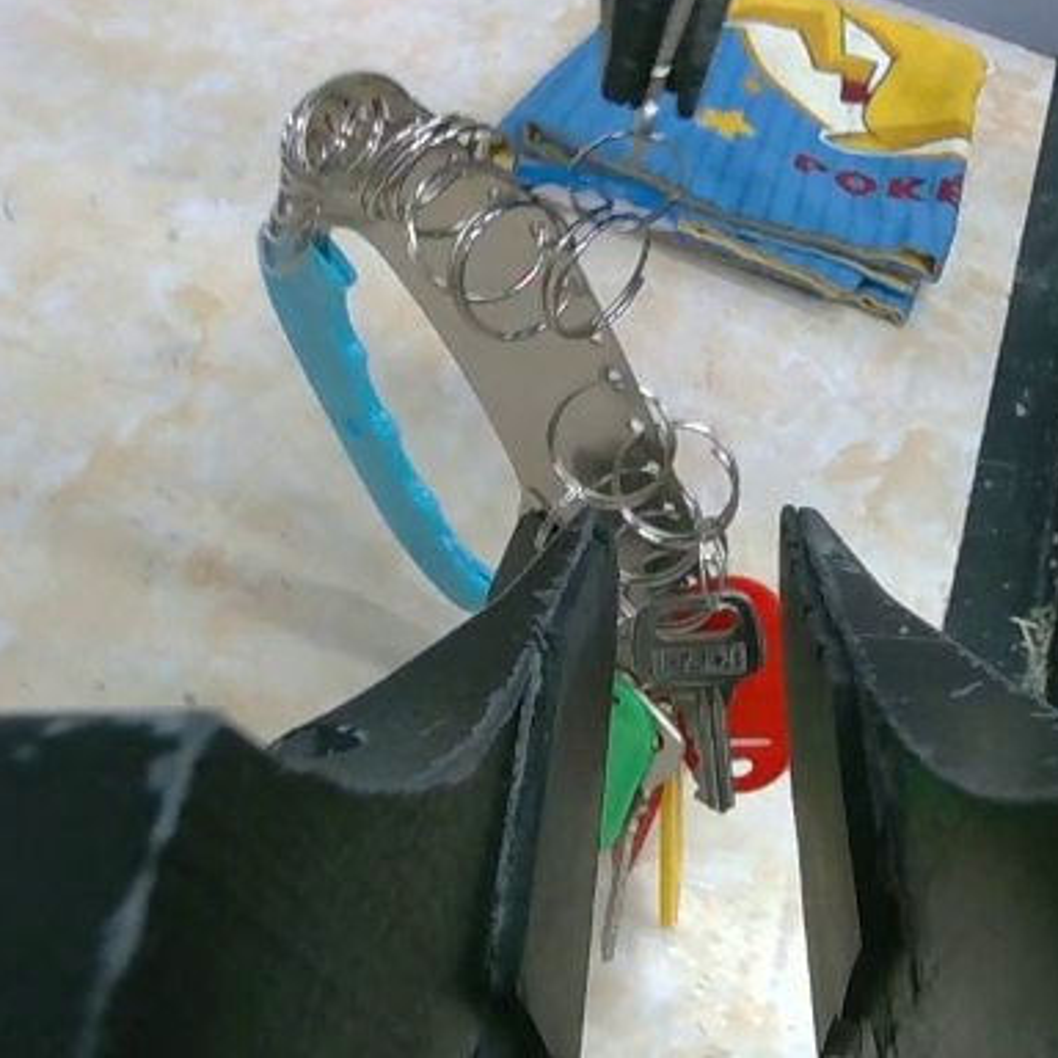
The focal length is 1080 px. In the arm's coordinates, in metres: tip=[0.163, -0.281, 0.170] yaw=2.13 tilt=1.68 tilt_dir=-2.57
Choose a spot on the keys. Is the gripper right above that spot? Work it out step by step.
Keys: at (712, 662)
Spot straight below the gripper: (603, 946)
Error right in the picture ≈ 0.009 m
Error up in the picture ≈ 0.012 m
Picture right, in the arm's axes = (cos(yaw), sin(yaw)) = (cos(2.13), sin(2.13)) = (-0.531, 0.848)
Picture up, in the arm's axes = (-sin(yaw), cos(yaw)) = (-0.848, -0.531)
Move = error right · picture right + error up · picture up = 0.009 · (-0.531, 0.848) + 0.012 · (-0.848, -0.531) = (-0.015, 0.001) m
New position = tip + move = (0.163, -0.281) + (-0.015, 0.001) = (0.148, -0.280) m
Distance to move = √((-0.015)² + 0.001²) = 0.015 m
Lined up (within 0.02 m)? 0.015 < 0.02, so yes
